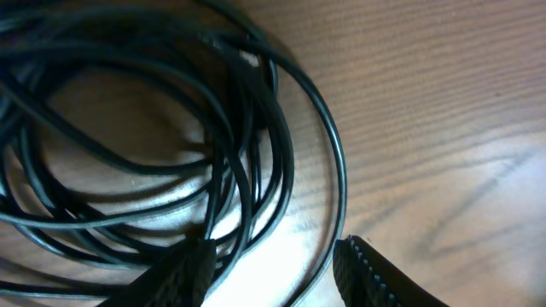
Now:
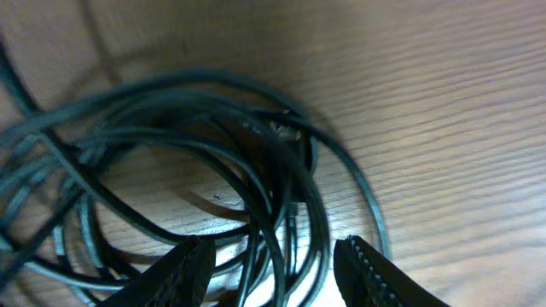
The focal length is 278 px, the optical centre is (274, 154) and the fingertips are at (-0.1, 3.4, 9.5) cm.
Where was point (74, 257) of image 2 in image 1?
[17, 195]
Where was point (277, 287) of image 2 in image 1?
[243, 216]
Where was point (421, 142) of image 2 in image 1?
[373, 73]
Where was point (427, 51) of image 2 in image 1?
out of view
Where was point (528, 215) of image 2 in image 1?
[459, 140]
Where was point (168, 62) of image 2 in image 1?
out of view
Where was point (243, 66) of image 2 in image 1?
out of view
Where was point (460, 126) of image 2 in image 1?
[407, 58]
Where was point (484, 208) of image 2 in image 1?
[424, 135]
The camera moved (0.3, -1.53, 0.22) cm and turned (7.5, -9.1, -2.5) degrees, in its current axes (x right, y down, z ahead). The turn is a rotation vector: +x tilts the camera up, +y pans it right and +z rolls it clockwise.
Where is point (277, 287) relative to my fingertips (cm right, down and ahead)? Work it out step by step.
Same point in image 1: (243, 216)
Lens distortion: small
With the camera's turn undone = (243, 216) rotated by (-7.5, 9.1, 2.5) degrees = (283, 255)
Parallax in y = 255 - 287 = -32 px
Pixels from centre = 255 - 154 = 101 px
Depth = (focal length * move down - pixels from centre * move ahead) / parallax = (278 * (-1.53) - 101 * 0.22) / (-32) = (-425.34 - 22.22) / (-32) = -447.56 / (-32) = 14.0 cm
Right of the camera = (x - centre x) * depth / focal length = (277 - 274) * 14.0 / 278 = 0.2 cm
Down from the camera = (y - centre y) * depth / focal length = (287 - 154) * 14.0 / 278 = 6.7 cm
Offset = (right, down, depth) - fingertips = (0.2, 6.7, 14.0) - (-0.1, 3.4, 9.5) = (0.3, 3.3, 4.5) cm
Is that point where the fingertips would close? no
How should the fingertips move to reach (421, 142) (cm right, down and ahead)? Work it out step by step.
Same point in image 1: (373, 73)
Lens distortion: small
With the camera's turn undone = (373, 73) rotated by (-7.5, 9.1, 2.5) degrees = (425, 112)
Parallax in y = 112 - 142 = -30 px
Pixels from centre = 112 - 154 = -42 px
Depth = (focal length * move down - pixels from centre * move ahead) / parallax = (278 * (-1.53) - (-42) * 0.22) / (-30) = (-425.34 - (-9.24)) / (-30) = -416.1 / (-30) = 13.9 cm
Right of the camera = (x - centre x) * depth / focal length = (421 - 274) * 13.9 / 278 = 7.3 cm
Down from the camera = (y - centre y) * depth / focal length = (142 - 154) * 13.9 / 278 = -0.6 cm
Offset = (right, down, depth) - fingertips = (7.3, -0.6, 13.9) - (-0.1, 3.4, 9.5) = (7.4, -4.0, 4.4) cm
Is that point where the fingertips would close? no
